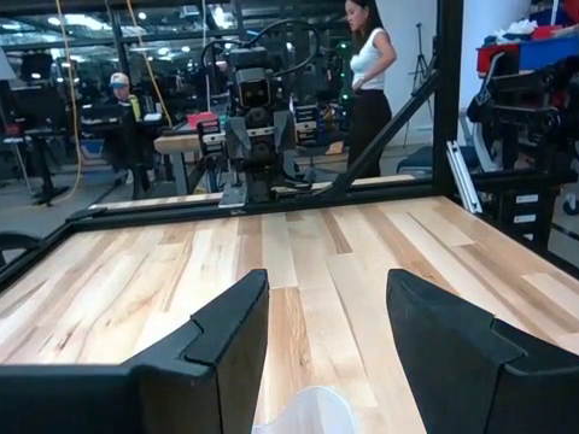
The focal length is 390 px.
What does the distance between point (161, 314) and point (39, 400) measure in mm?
423

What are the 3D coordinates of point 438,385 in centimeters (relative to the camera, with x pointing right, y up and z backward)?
(3.0, -3.4, -7.7)

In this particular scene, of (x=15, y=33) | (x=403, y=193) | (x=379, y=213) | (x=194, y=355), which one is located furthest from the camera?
(x=15, y=33)

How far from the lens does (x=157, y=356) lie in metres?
0.06

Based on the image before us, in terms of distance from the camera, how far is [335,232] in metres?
0.59

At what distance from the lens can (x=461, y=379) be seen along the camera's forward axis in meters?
0.07

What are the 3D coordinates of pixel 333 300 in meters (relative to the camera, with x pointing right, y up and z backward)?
(0.049, -0.093, -0.431)

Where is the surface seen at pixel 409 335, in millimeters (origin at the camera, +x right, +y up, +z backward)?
(28, -28, -90)

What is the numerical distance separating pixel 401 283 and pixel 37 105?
3.44m

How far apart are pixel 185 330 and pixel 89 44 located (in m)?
3.89

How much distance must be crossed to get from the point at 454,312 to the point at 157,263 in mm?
521

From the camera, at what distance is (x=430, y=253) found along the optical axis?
0.51 metres

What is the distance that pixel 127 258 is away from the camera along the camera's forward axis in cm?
56.7

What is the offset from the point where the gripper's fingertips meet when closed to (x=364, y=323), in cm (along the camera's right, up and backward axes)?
(6.5, -8.8, -28.3)

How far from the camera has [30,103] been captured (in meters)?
2.84

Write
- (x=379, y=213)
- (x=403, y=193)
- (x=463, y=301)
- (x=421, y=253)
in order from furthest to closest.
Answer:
(x=403, y=193)
(x=379, y=213)
(x=421, y=253)
(x=463, y=301)

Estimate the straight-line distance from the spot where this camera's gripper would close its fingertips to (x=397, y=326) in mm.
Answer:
22

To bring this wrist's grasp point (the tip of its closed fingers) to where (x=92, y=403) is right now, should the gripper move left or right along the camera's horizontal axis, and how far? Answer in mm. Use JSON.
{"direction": "left", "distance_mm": 29}

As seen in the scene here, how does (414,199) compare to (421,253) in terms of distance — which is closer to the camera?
(421,253)

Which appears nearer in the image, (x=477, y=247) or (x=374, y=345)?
(x=374, y=345)

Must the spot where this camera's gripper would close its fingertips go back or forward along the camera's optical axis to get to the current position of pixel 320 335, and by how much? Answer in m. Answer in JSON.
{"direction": "forward", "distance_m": 0.271}

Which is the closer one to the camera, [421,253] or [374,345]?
[374,345]

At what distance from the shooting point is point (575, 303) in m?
0.40

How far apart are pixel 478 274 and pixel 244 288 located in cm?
43.9

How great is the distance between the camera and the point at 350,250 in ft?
1.76

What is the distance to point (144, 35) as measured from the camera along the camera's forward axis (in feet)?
10.51

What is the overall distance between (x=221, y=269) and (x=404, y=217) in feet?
0.98
